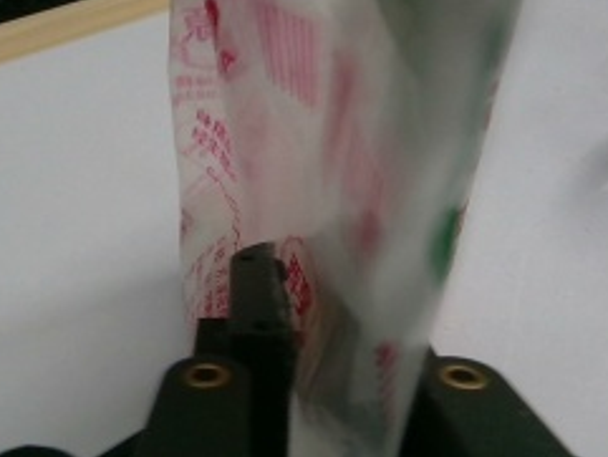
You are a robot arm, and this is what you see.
> What distance is the surface at 566,66 from the camera at? Answer in cm. Number only.
41.1
> What distance is the surface at 606,397 from the camera at? Answer in cm. Number only.
21.4
> What distance is the surface at 36,339 from the camera at? Answer in cm. Number only.
20.0
> What distance is the surface at 185,435 from the camera at? Answer in cm. Number only.
5.9
> What distance is the surface at 26,18 from the camera at? Answer in cm. Number only.
41.2
> What distance is the surface at 508,273 from the camera at? Answer in cm. Number only.
25.5
> Given 10 centimeters, is the surface at 119,374 nearer the camera than that? Reply YES or NO.
NO
